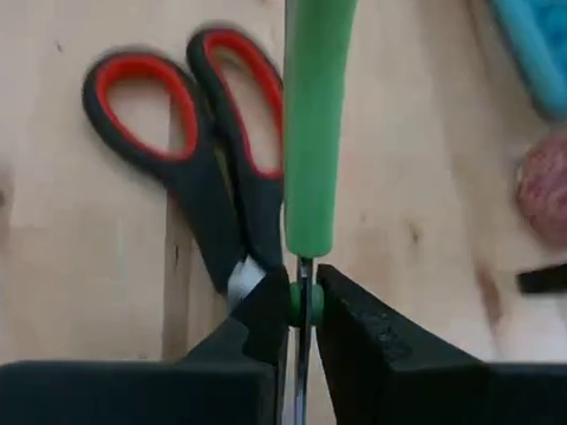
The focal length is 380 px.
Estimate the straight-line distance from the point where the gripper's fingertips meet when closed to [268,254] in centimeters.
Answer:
2.4

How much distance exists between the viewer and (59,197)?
4.64 inches

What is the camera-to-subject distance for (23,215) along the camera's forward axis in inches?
4.42

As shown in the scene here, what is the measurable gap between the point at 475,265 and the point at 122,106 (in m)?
0.16

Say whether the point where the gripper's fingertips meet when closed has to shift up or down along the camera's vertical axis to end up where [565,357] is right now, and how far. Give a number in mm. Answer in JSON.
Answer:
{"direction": "down", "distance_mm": 44}

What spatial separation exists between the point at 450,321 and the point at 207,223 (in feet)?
0.34

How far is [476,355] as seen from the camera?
0.513 ft

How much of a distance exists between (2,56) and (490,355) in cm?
21.5

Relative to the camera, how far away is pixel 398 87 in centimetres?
19.3

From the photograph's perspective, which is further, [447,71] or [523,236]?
[447,71]

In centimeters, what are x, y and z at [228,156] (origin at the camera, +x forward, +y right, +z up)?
(14.1, -2.1, 2.1)

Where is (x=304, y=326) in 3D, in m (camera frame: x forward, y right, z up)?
(0.090, 0.005, -0.027)

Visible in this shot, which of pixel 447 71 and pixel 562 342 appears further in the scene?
pixel 447 71

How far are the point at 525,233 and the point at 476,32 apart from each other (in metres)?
0.13

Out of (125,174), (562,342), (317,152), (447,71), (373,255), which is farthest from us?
(447,71)

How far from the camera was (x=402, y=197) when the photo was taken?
17.0cm

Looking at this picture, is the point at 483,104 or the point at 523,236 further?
the point at 483,104

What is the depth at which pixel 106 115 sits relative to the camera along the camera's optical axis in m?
0.13

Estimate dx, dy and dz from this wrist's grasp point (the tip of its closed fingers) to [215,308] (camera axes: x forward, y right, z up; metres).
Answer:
(0.015, -0.027, -0.012)

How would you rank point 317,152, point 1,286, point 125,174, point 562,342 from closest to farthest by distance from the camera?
point 317,152 < point 1,286 < point 125,174 < point 562,342

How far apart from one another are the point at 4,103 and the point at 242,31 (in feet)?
0.32

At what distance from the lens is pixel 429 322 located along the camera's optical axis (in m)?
0.15

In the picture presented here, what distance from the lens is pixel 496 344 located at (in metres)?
0.16

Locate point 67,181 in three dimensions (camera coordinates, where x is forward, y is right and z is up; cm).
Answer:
(12.1, -7.0, 1.0)

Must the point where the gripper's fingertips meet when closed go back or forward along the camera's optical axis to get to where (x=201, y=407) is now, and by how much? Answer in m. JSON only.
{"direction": "back", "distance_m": 0.075}

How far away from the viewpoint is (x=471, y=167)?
19.3cm

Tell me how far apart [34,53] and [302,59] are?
116 millimetres
